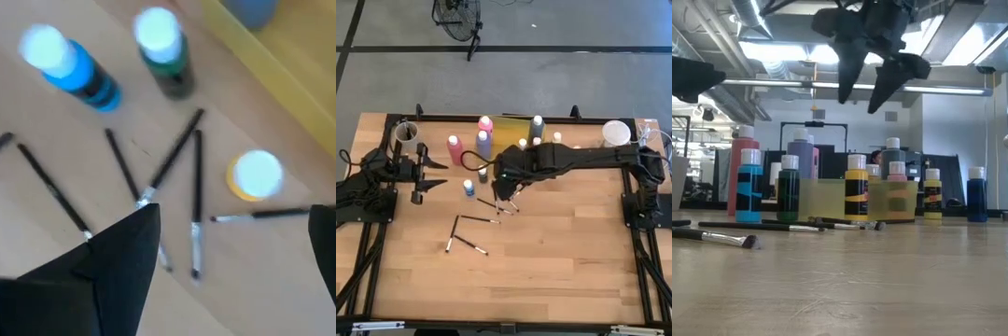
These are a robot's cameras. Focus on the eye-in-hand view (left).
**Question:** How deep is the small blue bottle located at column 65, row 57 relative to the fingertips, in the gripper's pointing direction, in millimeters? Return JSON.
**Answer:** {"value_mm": 105}

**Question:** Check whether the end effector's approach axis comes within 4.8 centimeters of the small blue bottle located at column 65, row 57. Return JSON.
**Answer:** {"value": false}

